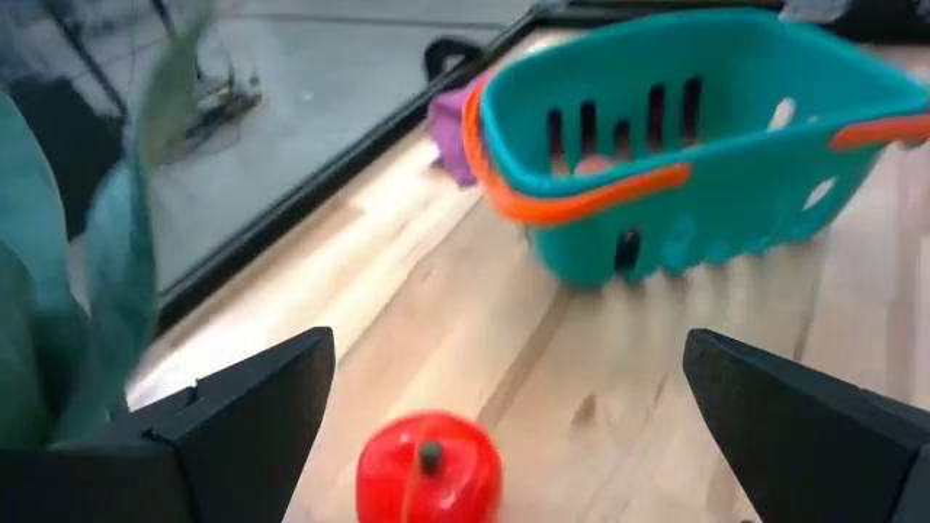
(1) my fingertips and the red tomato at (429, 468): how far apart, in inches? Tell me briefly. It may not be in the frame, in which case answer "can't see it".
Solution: Right now, the red tomato at (429, 468) is 3.5 inches from the gripper tips.
